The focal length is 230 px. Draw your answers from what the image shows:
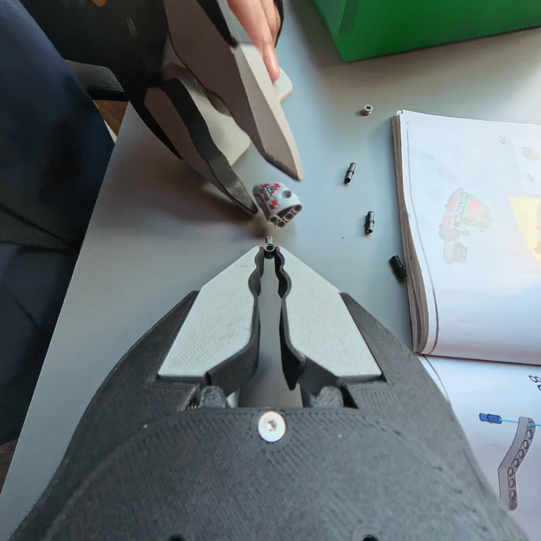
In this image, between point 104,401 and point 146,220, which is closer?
point 104,401

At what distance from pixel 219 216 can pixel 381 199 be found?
126 mm

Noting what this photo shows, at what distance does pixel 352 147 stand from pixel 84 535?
0.770ft

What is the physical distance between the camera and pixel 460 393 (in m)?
0.122

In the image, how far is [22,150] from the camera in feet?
0.519

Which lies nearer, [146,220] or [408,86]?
[146,220]

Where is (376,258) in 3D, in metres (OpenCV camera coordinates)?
(0.076, -0.009, 0.162)

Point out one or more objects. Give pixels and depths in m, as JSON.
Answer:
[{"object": "green box", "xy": [424, 26], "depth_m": 0.202}, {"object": "dark pin", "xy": [269, 248], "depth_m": 0.144}, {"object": "booklet", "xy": [468, 234], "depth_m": 0.157}]

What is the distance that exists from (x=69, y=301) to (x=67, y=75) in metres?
0.202

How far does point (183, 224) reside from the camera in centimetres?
17.1

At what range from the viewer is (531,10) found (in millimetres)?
212

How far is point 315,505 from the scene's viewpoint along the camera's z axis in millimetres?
40

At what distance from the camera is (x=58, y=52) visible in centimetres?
18.5

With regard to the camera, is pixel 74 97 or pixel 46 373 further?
pixel 74 97

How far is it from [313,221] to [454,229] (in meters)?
0.097

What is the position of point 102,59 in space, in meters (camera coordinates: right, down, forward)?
(-0.107, -0.134, 0.144)

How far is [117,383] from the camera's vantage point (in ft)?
0.203

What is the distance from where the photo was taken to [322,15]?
226 millimetres
